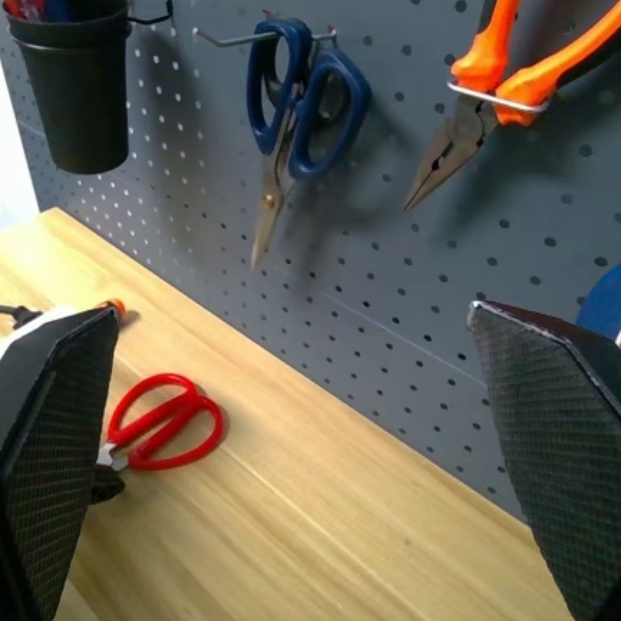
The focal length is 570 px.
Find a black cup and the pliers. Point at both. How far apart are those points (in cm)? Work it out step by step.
Black cup: at (76, 58), depth ≈ 37.6 cm
Pliers: at (491, 101), depth ≈ 24.8 cm
Offset in the image plane ≈ 23.3 cm
Depth offset = 37.6 − 24.8 = 12.8 cm
Total distance = √(offset in the image plane² + depth offset²) = √(23.3² + 12.8²) = 26.6 cm
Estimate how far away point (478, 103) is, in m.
0.258
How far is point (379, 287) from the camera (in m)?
0.409
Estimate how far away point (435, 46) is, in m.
0.284
